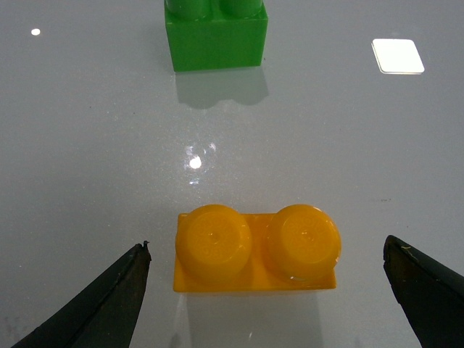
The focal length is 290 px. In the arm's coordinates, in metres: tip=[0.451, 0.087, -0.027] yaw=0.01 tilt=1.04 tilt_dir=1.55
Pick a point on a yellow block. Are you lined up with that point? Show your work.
Yellow block: pixel (257, 250)
Going straight down, the gripper lands at: (257, 239)
Error right in the image ≈ 0.001 m
Error up in the image ≈ -0.002 m
Image right, in the arm's axes = (cos(yaw), sin(yaw)) = (cos(0.01), sin(0.01)) = (1.000, 0.010)
Image up, in the arm's axes = (-sin(yaw), cos(yaw)) = (-0.010, 1.000)
Move = error right * image right + error up * image up = 0.001 * (1.000, 0.010) + (-0.002) * (-0.010, 1.000) = (0.001, -0.002) m
Goal = tip + move = (0.451, 0.087) + (0.001, -0.002) = (0.452, 0.085) m
Length of the move = sqrt(0.001^2 + (-0.002)^2) = 0.002 m
Lined up (within 0.02 m)? 0.002 < 0.02, so yes
